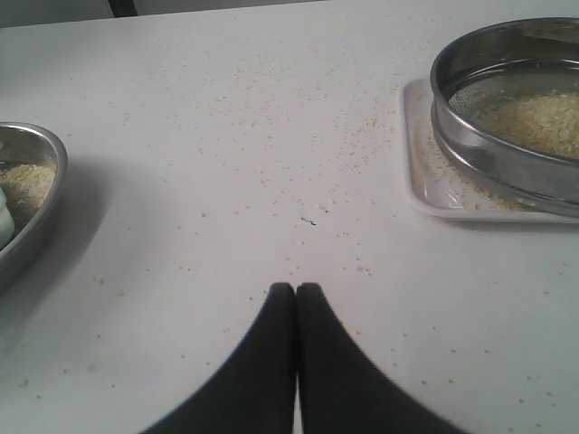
Down or up in the picture: which way must the shallow metal bowl seen at (29, 144) go to end up at the sieve seen at (523, 58)?
up

Does the shallow metal bowl seen at (29, 144) appear to the left or to the right of the sieve seen at (523, 58) in the frame?
left

Can you tell me whether moving the gripper 21 inches forward would bring its fingertips beyond the shallow metal bowl seen at (29, 144)?
Yep.

